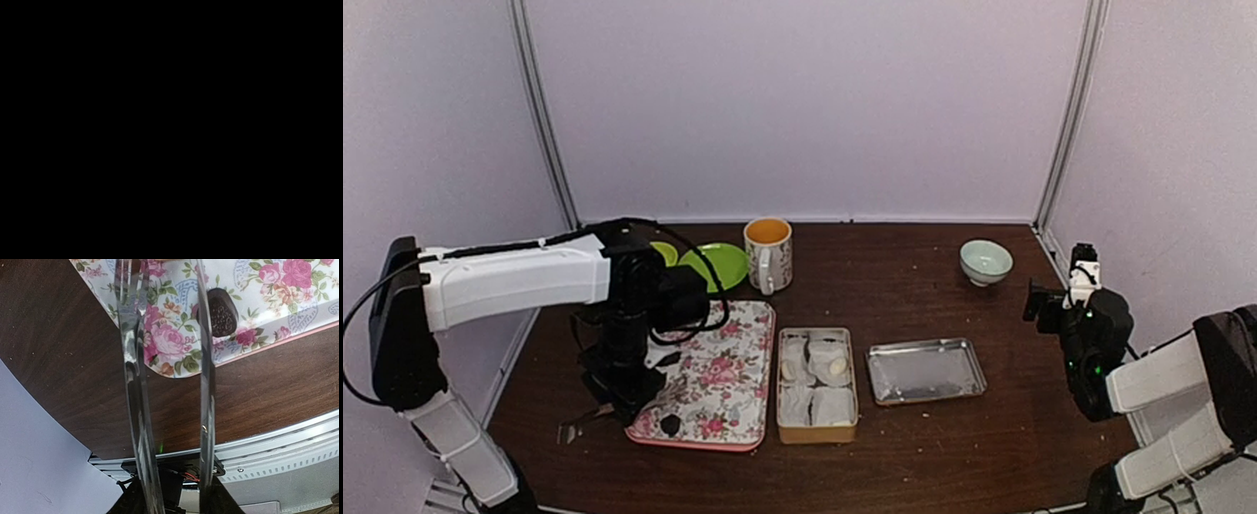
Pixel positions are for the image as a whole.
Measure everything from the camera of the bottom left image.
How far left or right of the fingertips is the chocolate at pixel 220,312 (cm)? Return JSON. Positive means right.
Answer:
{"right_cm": 2.8}
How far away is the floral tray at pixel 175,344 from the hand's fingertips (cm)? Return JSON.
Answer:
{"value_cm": 10.6}
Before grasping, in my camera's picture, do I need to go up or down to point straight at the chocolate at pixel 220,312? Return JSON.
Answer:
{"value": "up"}
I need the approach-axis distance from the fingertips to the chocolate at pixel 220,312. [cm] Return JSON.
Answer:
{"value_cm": 5.4}
